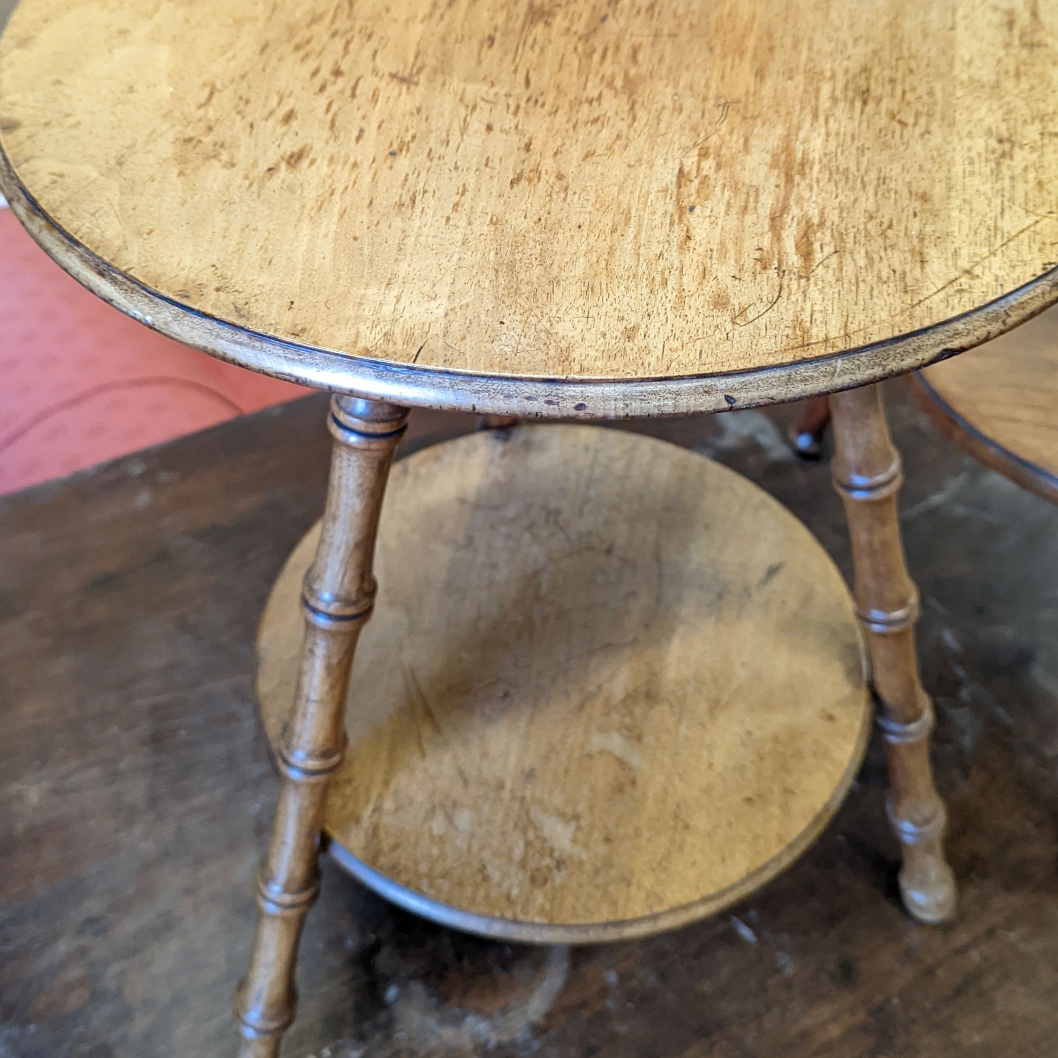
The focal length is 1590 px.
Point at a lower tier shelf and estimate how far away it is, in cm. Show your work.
Position in the image: (583, 689)
Opposite edges: (263, 717), (857, 666)
Apparent size = sqrt((857 - 263)^2 + (717 - 666)^2) = 596 px
True size ≈ 39.3 cm
Depth = focal length * true size / apparent size = 1590 * 39.3 / 596 = 104.8 cm
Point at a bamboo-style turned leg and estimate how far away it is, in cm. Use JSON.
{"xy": [312, 748], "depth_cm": 88.4}
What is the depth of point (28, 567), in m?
1.183
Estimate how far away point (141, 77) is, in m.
0.848
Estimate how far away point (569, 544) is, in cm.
114.6
